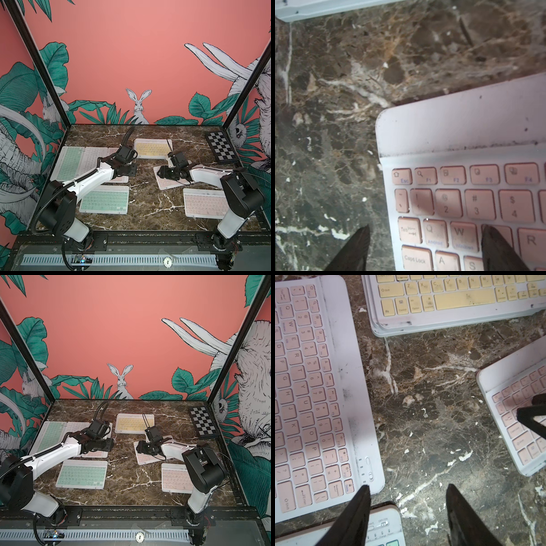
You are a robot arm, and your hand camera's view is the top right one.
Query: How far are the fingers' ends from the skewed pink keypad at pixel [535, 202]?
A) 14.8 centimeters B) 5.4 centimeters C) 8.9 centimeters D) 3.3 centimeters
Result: B
